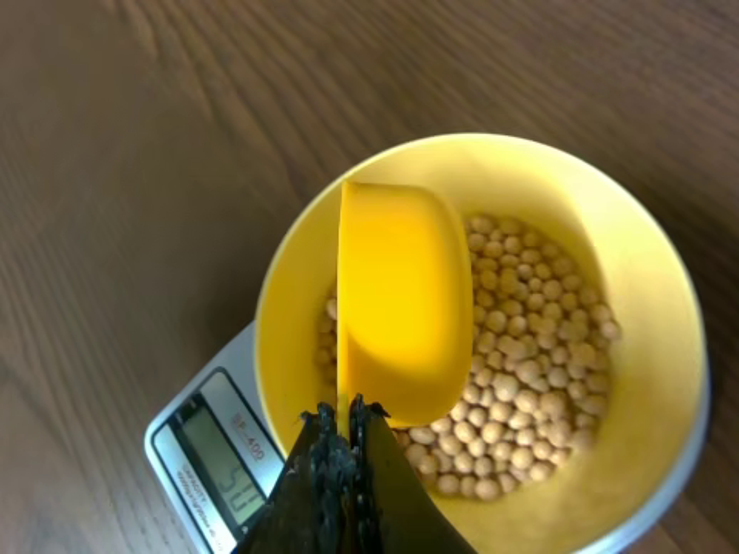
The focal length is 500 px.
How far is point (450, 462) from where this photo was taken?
163 millimetres

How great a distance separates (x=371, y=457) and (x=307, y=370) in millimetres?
96

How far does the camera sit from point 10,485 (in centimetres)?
26.3

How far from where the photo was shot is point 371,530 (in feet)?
0.192

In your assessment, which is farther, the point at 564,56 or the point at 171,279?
the point at 171,279

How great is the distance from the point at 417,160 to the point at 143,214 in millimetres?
193

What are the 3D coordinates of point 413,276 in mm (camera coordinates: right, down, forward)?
(9, 0, 104)

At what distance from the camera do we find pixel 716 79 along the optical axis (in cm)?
21.9

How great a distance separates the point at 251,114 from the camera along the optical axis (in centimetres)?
27.8

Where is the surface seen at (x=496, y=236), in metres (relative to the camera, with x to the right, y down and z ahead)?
(0.044, -0.014, 0.178)

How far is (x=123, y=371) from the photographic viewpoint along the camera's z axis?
0.856 feet

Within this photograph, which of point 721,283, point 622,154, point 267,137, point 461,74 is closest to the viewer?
point 721,283

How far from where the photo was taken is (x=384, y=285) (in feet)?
0.339

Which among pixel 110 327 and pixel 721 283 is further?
pixel 110 327

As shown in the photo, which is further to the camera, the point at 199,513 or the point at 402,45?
the point at 402,45

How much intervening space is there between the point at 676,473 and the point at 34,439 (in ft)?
0.987

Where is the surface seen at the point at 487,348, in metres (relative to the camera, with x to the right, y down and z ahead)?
(0.039, 0.024, 0.169)

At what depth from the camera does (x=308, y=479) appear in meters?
0.069

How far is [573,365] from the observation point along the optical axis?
0.162 meters

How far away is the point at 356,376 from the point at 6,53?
0.414 metres

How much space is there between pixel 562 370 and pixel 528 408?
0.054 ft

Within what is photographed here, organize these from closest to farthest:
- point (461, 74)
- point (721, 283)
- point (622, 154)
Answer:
point (721, 283) < point (622, 154) < point (461, 74)

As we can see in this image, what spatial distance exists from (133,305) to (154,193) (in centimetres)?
6.7
